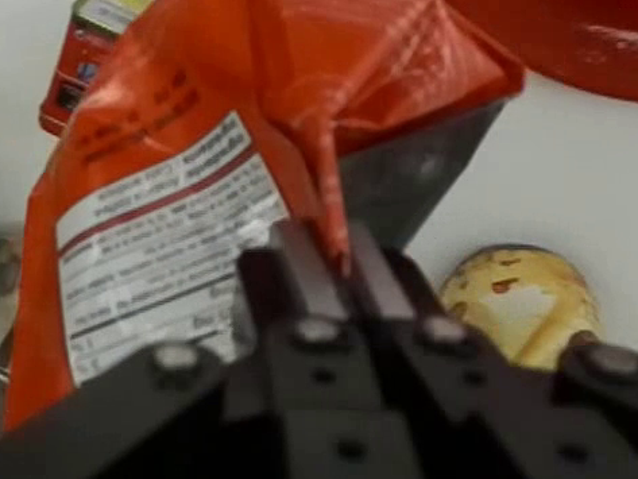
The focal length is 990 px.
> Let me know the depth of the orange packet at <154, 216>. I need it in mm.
Around 177 millimeters.
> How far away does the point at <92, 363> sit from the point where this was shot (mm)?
173 millimeters.
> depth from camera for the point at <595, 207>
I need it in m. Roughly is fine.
Roughly 0.53 meters.
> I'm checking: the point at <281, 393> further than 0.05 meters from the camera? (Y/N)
Y.
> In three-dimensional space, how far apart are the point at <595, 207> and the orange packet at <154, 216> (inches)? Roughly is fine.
Estimated: 15 inches.
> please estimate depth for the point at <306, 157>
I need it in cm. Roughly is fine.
Approximately 16 centimeters.
